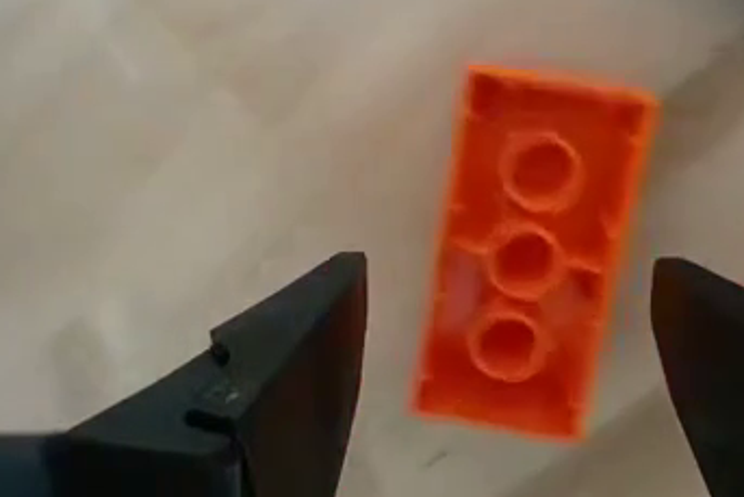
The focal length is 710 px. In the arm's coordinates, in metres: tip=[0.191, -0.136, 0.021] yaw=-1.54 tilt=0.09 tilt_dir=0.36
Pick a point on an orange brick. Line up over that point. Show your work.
Orange brick: at (532, 246)
Going straight down, the gripper lands at: (501, 273)
Gap right in the image ≈ 0.005 m
Gap up in the image ≈ 0.004 m
Image right, in the arm's axes = (cos(yaw), sin(yaw)) = (cos(-1.54), sin(-1.54)) = (0.031, -1.000)
Image up, in the arm's axes = (-sin(yaw), cos(yaw)) = (1.000, 0.031)
Move = gap right * image right + gap up * image up = 0.005 * (0.031, -1.000) + 0.004 * (1.000, 0.031) = (0.004, -0.005) m
New position = tip + move = (0.191, -0.136) + (0.004, -0.005) = (0.195, -0.141) m
Length of the move = sqrt(0.004^2 + (-0.005)^2) = 0.006 m
Lined up before moving (within 0.02 m)? 0.006 < 0.02, so yes
